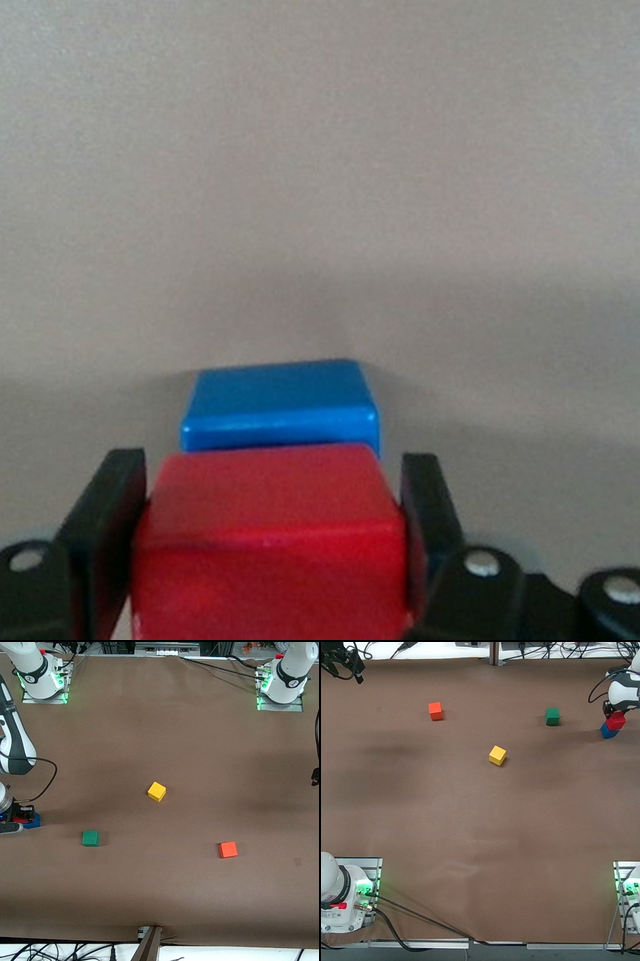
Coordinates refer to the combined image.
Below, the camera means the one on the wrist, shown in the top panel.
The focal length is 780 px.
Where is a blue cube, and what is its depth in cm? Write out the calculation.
Location: (281, 406)
Opposite edges: (188, 404), (376, 408)
Apparent size = √((376 - 188)² + (408 - 404)²) = 188 px
Real size ≈ 4.9 cm
Distance = focal length · real size / apparent size = 780 · 4.9 / 188 = 20.3 cm
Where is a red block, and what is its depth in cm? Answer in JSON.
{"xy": [269, 568], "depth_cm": 13.2}
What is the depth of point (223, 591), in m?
0.131
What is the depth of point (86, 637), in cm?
12.0
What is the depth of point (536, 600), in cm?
11.3
